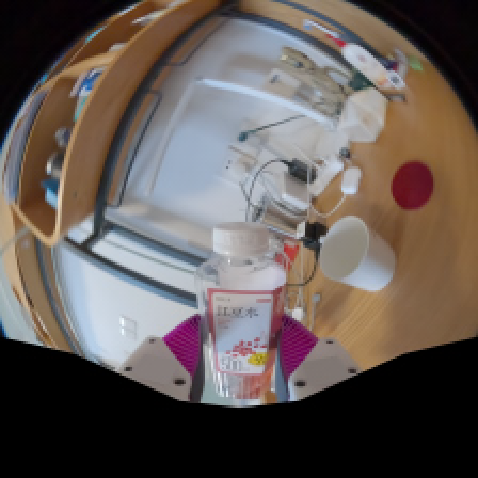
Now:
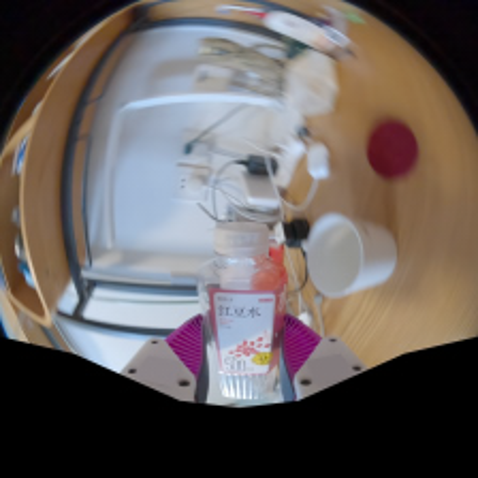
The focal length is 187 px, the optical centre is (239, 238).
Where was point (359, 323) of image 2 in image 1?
[348, 325]
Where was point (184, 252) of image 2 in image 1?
[208, 226]
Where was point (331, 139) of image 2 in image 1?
[366, 166]
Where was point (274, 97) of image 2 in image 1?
[329, 117]
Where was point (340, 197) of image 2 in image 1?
[360, 214]
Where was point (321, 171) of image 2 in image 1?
[350, 189]
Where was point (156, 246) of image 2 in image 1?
[185, 211]
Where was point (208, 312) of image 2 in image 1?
moved
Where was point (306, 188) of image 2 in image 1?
[333, 201]
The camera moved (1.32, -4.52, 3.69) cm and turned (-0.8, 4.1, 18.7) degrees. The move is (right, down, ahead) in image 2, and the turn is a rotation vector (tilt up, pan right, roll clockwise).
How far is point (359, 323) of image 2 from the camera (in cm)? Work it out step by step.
Same point in image 1: (348, 325)
Lens distortion: too large to triangulate
Depth ~ 19.3 cm
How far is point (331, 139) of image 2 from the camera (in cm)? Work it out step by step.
Same point in image 1: (366, 166)
Lens distortion: too large to triangulate
Depth ~ 25.2 cm
